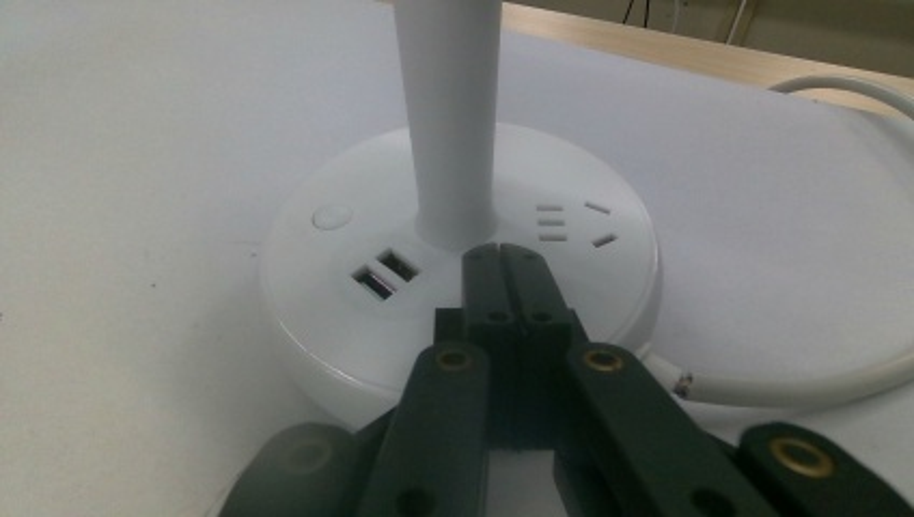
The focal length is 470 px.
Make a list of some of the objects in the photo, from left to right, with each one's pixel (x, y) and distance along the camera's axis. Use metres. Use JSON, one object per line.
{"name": "white desk lamp", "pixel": [358, 263], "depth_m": 0.127}
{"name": "white power cable", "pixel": [863, 382], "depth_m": 0.125}

